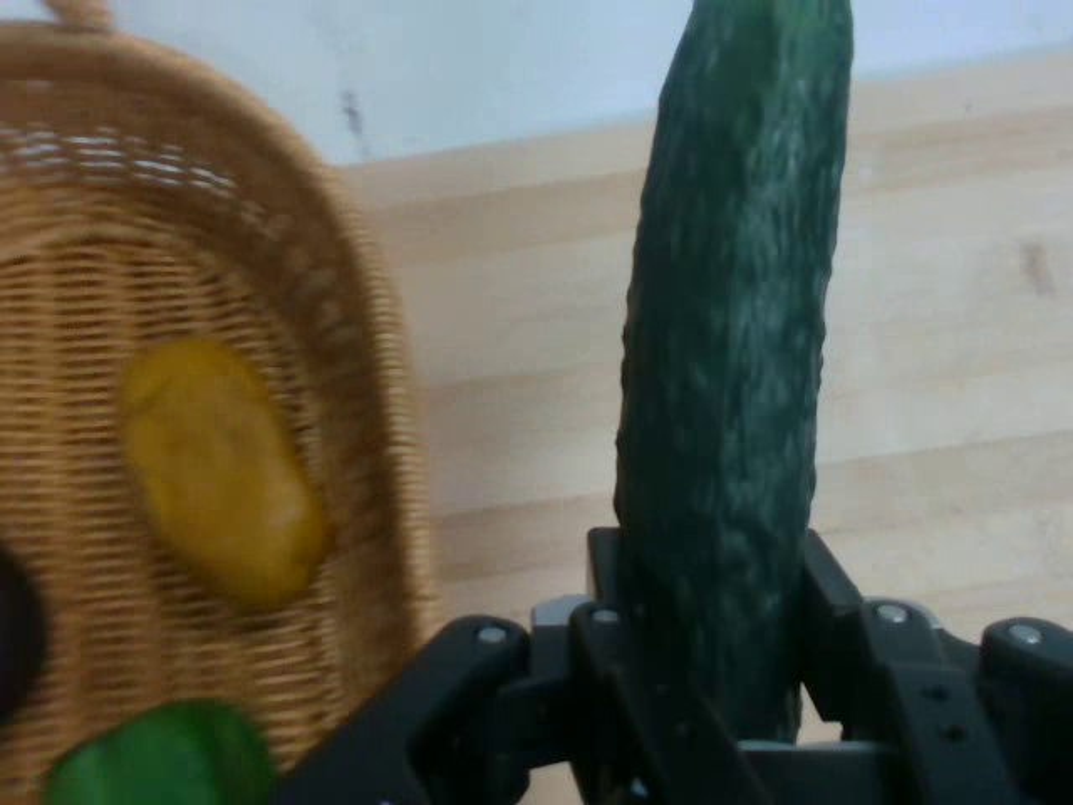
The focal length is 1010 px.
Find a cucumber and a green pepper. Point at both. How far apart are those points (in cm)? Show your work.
Cucumber: pixel (730, 371), depth ~ 14.5 cm
Green pepper: pixel (160, 760), depth ~ 28.7 cm
Difference across the image ~ 17.0 cm
Depth difference = 28.7 - 14.5 = 14.2 cm
Straight-line distance = sqrt(difference across the image**2 + depth difference**2) = sqrt(17.0**2 + 14.2**2) = 22.2 cm
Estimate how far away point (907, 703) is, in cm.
10.7
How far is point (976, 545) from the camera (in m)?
0.352
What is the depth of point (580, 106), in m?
0.391
